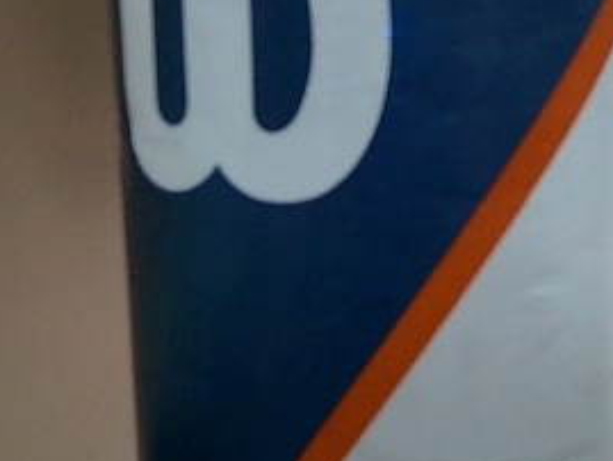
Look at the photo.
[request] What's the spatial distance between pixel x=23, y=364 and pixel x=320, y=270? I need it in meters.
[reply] 0.181
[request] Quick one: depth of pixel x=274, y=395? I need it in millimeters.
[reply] 96
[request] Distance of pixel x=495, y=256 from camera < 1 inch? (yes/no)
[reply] No
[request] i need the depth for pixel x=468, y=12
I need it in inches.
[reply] 3.3
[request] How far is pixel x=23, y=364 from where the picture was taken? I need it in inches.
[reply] 10.0
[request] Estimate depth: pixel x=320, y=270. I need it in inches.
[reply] 3.6
